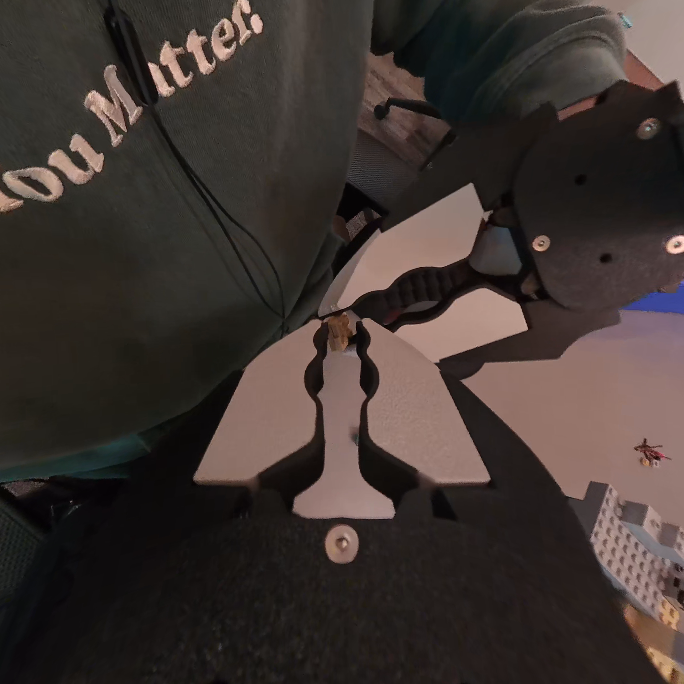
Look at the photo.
**Is the spot at pixel (122, 227) farther from the camera than the spot at pixel (253, 241)? Format: JSON**
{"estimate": false}

**Is the spot at pixel (164, 679) farther from the camera than the spot at pixel (550, 120)? Format: JSON**
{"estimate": false}

**Is the spot at pixel (564, 373) farther from the camera than the spot at pixel (239, 224)? Format: JSON**
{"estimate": true}

**Give me the depth of the spot at pixel (443, 211). (Unit: cm) Format: JSON**
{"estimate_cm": 11.9}

**Estimate the distance that separates the spot at pixel (164, 679) and the spot at pixel (443, 211). (Unit: cm) Format: JSON**
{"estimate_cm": 14.3}

**Measure the straight-line distance from the spot at pixel (122, 227) to the spot at pixel (550, 120). (Unit: cm) Format: JSON**
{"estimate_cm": 16.4}

